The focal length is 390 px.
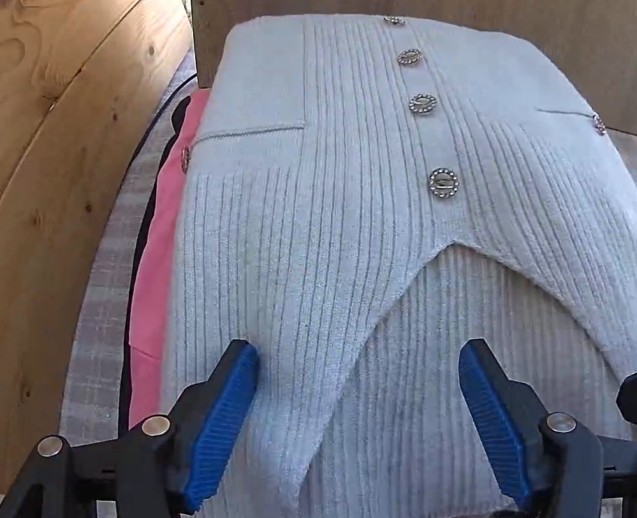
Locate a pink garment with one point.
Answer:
(154,282)

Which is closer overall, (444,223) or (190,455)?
(190,455)

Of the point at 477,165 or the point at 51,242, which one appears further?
the point at 51,242

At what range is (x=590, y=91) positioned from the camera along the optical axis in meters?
0.28

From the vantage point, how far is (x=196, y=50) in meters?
0.26

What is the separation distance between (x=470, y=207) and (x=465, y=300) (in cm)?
3.3

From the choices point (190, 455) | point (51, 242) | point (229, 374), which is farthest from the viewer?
point (51, 242)

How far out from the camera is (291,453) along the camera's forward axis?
10.0 cm

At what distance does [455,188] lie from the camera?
13.0 cm

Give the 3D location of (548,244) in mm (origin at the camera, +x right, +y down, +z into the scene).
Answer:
(81, -4, 120)

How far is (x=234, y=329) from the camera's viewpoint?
0.378 feet

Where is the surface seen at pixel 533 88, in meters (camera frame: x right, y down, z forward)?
(0.102, -0.082, 0.154)

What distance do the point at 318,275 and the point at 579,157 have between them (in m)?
0.12

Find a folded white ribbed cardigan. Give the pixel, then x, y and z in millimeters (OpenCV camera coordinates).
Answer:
[398,219], at (26, -13, 126)

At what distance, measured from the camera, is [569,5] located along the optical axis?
0.21 m

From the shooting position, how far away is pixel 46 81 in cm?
18.1

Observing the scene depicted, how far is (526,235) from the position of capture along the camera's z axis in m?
0.12

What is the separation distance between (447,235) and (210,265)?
0.256 feet

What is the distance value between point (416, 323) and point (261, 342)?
0.05 metres
